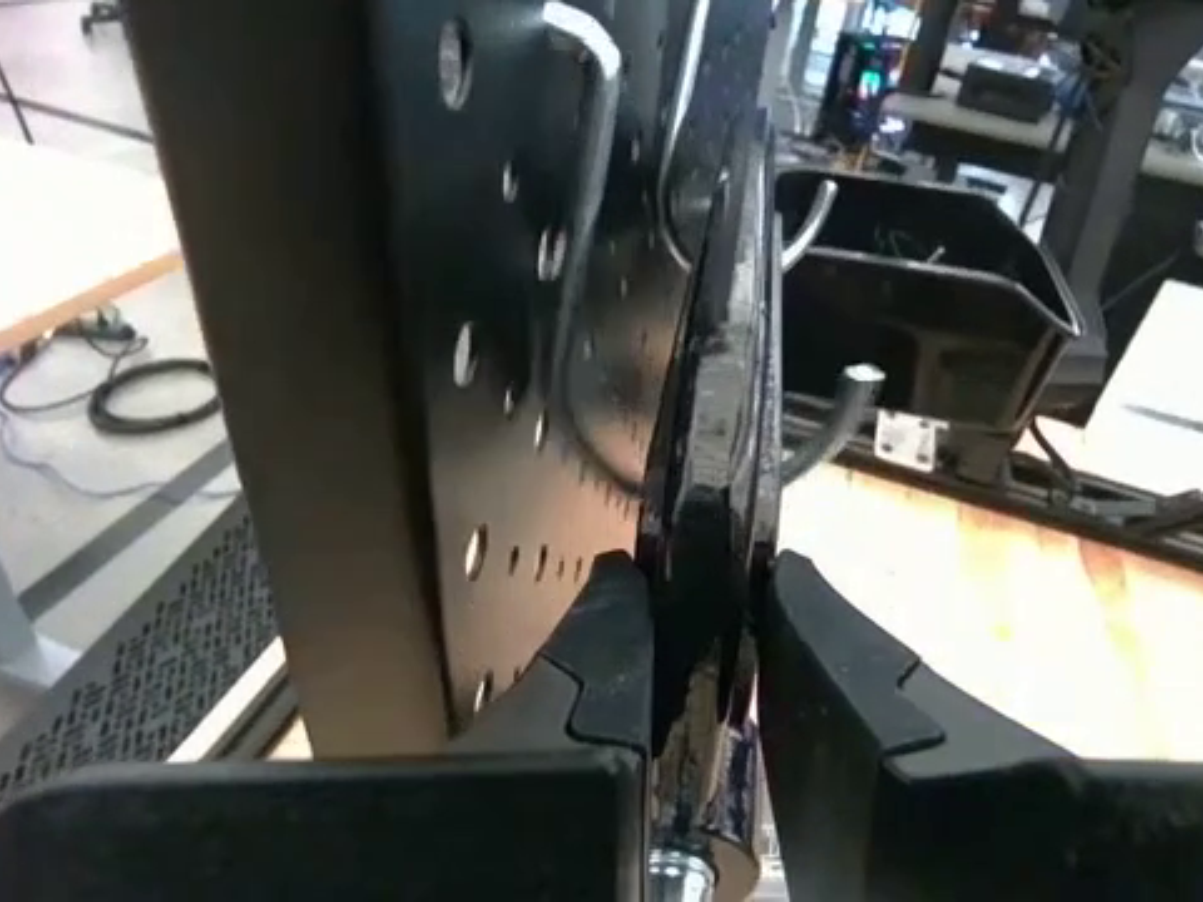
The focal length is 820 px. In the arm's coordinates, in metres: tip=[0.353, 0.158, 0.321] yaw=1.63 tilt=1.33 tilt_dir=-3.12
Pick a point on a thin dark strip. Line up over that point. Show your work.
Thin dark strip: at (710, 477)
Spot straight below the gripper: (715, 600)
Offset right in the image ≈ -0.005 m
Offset up in the image ≈ -0.004 m
Image right, in the arm's axes = (cos(yaw), sin(yaw)) = (cos(1.63), sin(1.63)) = (-0.059, 0.998)
Image up, in the arm's axes = (-sin(yaw), cos(yaw)) = (-0.998, -0.059)
Move = offset right · image right + offset up · image up = -0.005 · (-0.059, 0.998) + (-0.004) · (-0.998, -0.059) = (0.004, -0.005) m
Goal = tip + move = (0.353, 0.158) + (0.004, -0.005) = (0.357, 0.153) m
Length of the move = √(0.004² + (-0.005)²) = 0.006 m
Lined up before moving (within 0.02 m)? 0.006 < 0.02, so yes
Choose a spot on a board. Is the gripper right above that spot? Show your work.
Board: at (412, 354)
Spot straight below the gripper: (715, 600)
Offset right in the image ≈ -0.036 m
Offset up in the image ≈ -0.014 m (measured parallel to the ground, though from here the point appears above the landing spot)
Image right, in the arm's axes = (cos(yaw), sin(yaw)) = (cos(1.63), sin(1.63)) = (-0.059, 0.998)
Image up, in the arm's axes = (-sin(yaw), cos(yaw)) = (-0.998, -0.059)
Move = offset right · image right + offset up · image up = -0.036 · (-0.059, 0.998) + (-0.014) · (-0.998, -0.059) = (0.016, -0.035) m
Goal = tip + move = (0.353, 0.158) + (0.016, -0.035) = (0.369, 0.123) m
Length of the move = √(0.016² + (-0.035)²) = 0.038 m
Lined up (within 0.02 m)? 0.038 ≥ 0.02, so no
